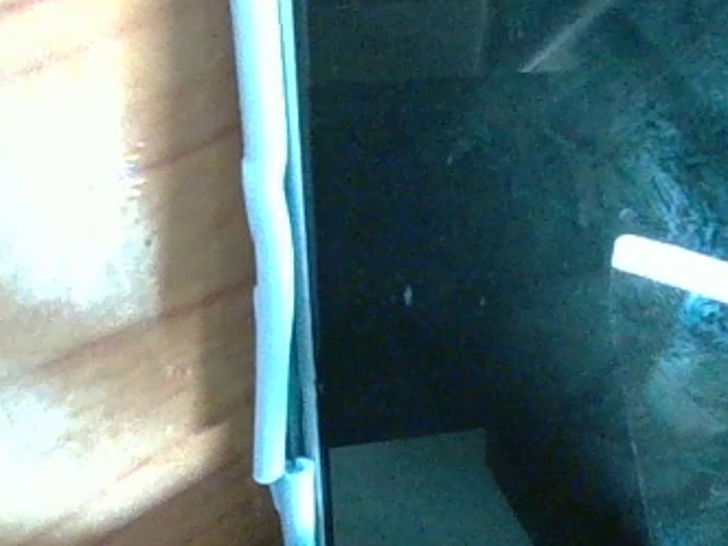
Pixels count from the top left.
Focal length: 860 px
<question>Is pixel (656, 297) out past 20 centimeters from the camera?</question>
<answer>No</answer>
<question>Estimate the distance between the camera and pixel (582, 253). Give it in cm. Digits only.</question>
<answer>8.7</answer>
<question>Does pixel (156, 1) appear closer to the camera than pixel (378, 446) in this picture?</question>
<answer>Yes</answer>
<question>Length of the straight line joining pixel (371, 283) and pixel (378, 446)? Give it in cm. Digits only.</question>
<answer>1.8</answer>
<question>What's the camera depth reading for pixel (145, 71)? Give it in cm. Digits only.</question>
<answer>6.9</answer>
